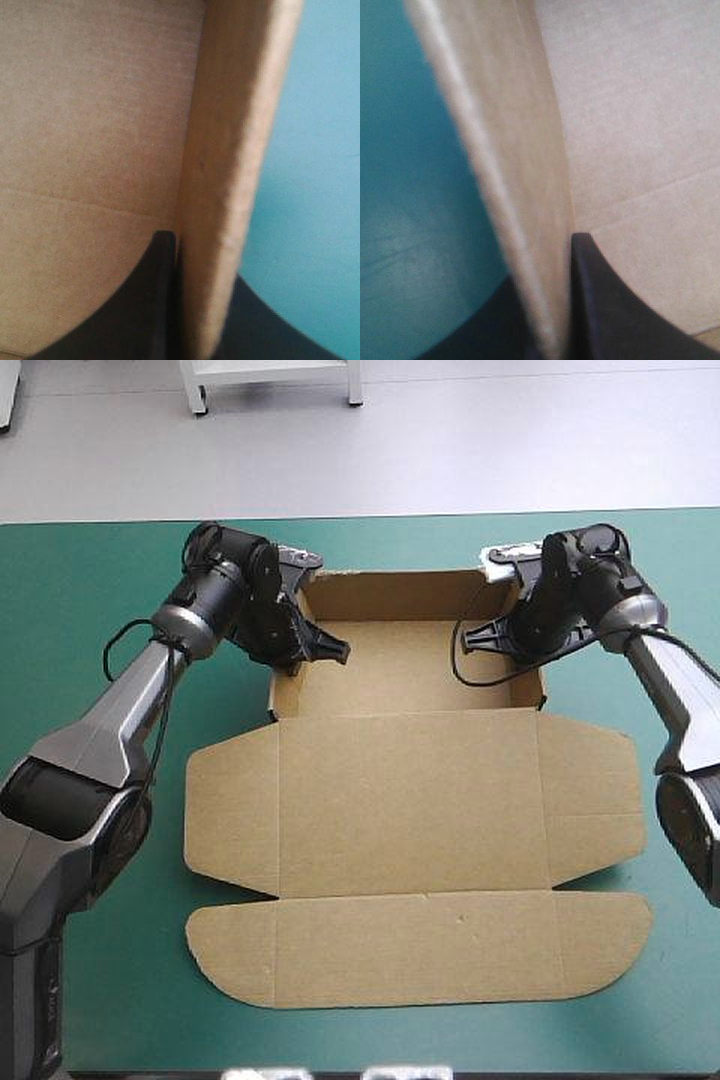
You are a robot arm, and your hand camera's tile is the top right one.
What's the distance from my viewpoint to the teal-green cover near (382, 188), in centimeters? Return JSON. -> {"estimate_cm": 19.1}
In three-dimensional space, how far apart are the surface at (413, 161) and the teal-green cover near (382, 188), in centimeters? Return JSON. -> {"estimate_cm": 2.1}
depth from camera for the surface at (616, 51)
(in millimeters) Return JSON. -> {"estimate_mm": 175}
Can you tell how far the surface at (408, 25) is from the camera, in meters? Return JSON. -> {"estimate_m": 0.176}
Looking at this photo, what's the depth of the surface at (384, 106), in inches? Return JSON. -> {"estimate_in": 7.2}
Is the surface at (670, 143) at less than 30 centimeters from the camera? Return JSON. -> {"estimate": true}
